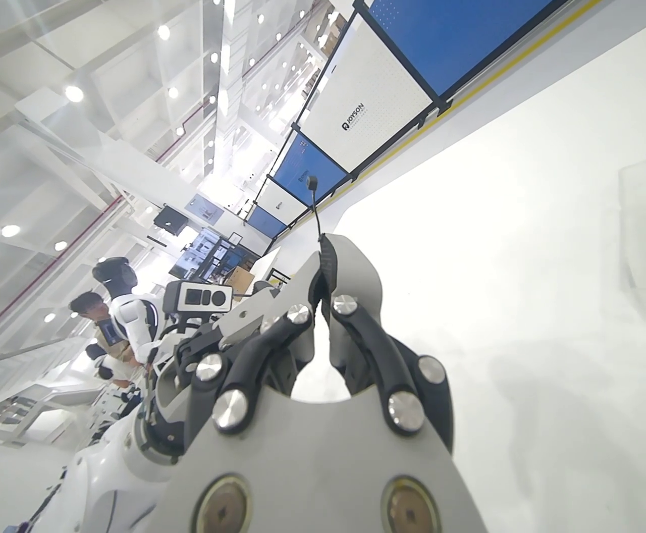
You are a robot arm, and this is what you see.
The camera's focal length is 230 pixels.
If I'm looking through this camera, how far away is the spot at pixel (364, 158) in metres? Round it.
3.03 metres

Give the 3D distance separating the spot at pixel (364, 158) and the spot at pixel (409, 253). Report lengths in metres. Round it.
2.96 metres

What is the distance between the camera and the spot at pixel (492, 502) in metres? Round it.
0.14 metres

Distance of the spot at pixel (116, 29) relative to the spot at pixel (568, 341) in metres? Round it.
4.89 metres

